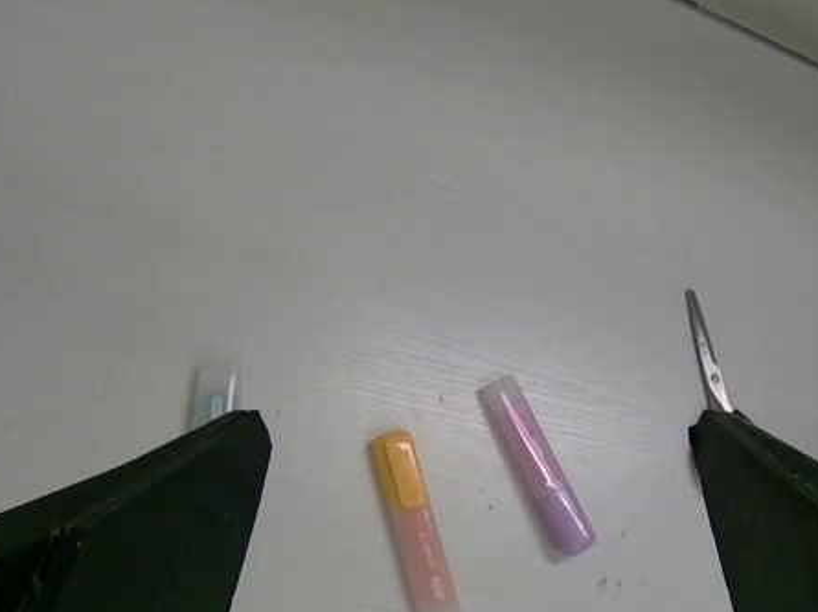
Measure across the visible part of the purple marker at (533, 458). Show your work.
Real size ≈ 11.7 cm
Edges: (495, 381), (580, 552)
Size in pixels = √((580 − 495)² + (552 − 381)²) = 191 px
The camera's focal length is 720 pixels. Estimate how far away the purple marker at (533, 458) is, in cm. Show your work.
Depth = focal length × real size ÷ size in pixels = 720 × 11.7 ÷ 191 = 44.1 cm
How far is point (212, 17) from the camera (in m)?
0.466
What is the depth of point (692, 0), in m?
0.676
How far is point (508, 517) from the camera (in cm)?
44.0
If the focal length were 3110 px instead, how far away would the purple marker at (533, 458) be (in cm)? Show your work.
Depth = focal length × real size ÷ size in pixels = 3110 × 11.7 ÷ 191 = 190.5 cm
